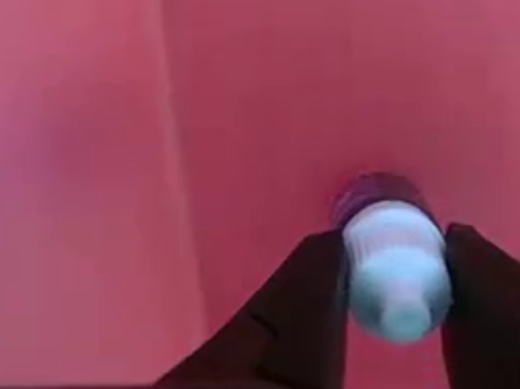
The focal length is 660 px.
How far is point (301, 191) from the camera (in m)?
0.129
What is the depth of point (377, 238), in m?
0.092
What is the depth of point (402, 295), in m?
0.086
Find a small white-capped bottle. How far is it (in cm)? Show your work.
Position in the image: (394, 240)
Opposite edges: (351, 264), (442, 251)
Apparent span = sqrt((442 - 351)^2 + (264 - 251)^2) = 92 px
Real span: about 1.3 cm
Distance from the camera = focal length * real span / apparent span = 660 * 1.3 / 92 = 9.3 cm
